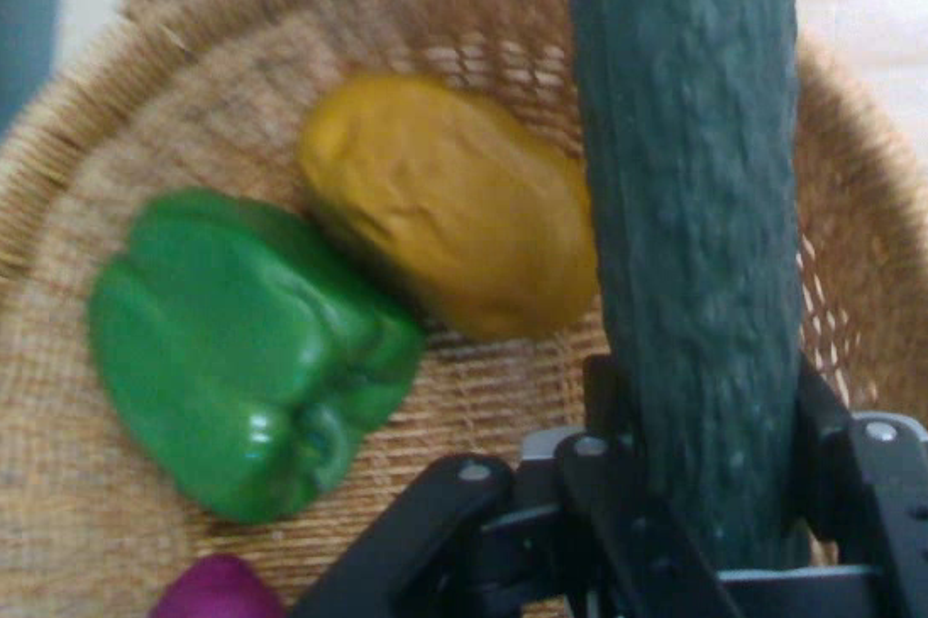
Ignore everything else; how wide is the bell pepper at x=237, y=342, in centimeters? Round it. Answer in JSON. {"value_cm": 8}
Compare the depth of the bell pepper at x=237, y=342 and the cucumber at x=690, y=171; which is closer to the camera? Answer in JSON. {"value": "cucumber"}
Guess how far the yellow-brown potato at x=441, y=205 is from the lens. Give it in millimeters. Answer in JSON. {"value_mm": 256}
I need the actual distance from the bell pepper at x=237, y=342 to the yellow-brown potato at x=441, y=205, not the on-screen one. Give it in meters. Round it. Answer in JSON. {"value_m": 0.06}
